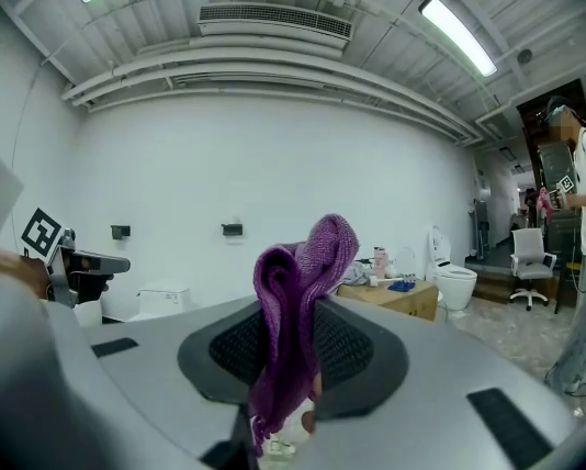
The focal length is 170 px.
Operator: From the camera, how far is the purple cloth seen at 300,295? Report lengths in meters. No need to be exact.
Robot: 0.10 meters
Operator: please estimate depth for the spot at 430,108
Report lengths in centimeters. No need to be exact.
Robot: 134 centimeters
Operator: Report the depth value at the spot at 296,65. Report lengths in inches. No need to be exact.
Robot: 40 inches
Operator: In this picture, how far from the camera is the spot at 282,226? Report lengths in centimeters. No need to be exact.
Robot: 142 centimeters
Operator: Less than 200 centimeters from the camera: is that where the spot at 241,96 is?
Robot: yes
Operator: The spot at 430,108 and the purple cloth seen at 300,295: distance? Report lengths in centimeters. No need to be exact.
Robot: 271 centimeters
